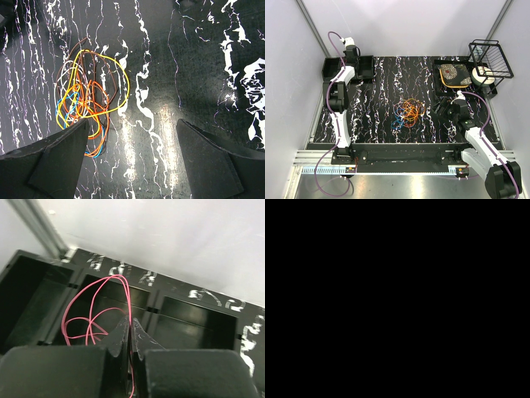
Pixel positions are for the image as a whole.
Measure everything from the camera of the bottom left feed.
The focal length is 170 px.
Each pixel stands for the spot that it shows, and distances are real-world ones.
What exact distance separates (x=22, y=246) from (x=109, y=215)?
0.179m

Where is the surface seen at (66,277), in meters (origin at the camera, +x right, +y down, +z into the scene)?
(-0.115, -0.037, 0.290)

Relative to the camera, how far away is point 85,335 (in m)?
0.286

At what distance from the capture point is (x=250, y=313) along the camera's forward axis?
0.979 ft

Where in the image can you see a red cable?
(91, 320)

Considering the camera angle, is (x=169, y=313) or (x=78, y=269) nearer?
(x=78, y=269)

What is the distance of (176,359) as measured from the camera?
3.3cm

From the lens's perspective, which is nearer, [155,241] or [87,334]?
[155,241]

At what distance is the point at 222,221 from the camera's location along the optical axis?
0.188 m

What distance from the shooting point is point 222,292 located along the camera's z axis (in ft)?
1.029

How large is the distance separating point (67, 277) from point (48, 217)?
0.122m

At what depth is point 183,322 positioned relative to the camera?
293 millimetres

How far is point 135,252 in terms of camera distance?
305mm

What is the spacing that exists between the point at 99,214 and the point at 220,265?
0.199m

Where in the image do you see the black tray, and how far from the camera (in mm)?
(149, 310), 226 mm

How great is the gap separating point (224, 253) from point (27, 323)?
347mm

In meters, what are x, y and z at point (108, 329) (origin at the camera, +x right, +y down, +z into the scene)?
(-0.042, 0.055, 0.293)

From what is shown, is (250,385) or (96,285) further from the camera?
(96,285)

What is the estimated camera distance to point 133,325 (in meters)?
0.122
